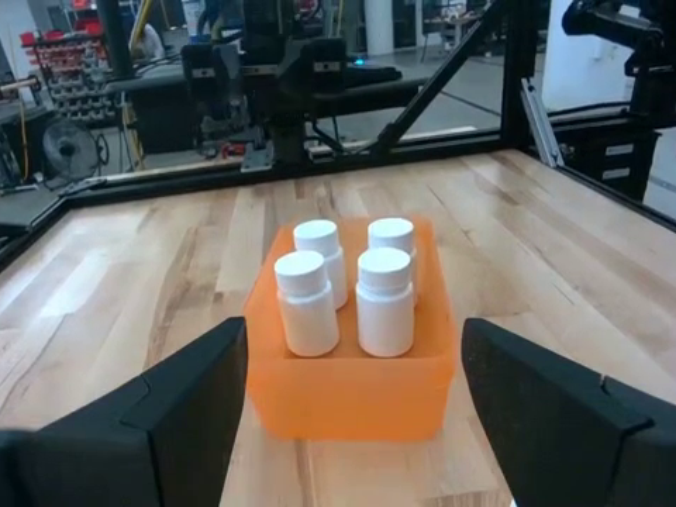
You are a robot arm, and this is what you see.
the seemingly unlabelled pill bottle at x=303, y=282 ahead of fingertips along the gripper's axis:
0.19 m.
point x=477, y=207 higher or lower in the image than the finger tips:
Higher.
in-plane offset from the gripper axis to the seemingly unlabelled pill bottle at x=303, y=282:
Left 0.02 m, down 0.06 m.
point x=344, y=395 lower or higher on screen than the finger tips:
Lower.
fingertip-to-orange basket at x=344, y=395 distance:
0.15 m.
